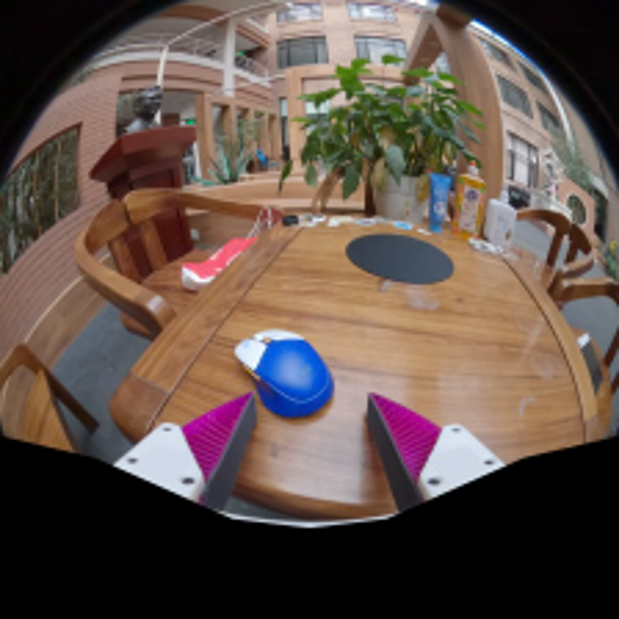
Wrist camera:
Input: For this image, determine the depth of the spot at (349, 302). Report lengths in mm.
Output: approx. 322 mm
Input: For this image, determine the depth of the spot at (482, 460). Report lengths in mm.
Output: approx. 62 mm
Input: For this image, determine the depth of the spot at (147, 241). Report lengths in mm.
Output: approx. 788 mm
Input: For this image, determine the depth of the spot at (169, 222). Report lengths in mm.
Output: approx. 1402 mm
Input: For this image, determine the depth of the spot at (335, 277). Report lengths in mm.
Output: approx. 374 mm
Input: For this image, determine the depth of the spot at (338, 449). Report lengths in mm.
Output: approx. 167 mm
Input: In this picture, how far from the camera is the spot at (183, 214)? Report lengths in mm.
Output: approx. 1503 mm
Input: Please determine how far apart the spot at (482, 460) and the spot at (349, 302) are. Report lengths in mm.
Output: approx. 269 mm
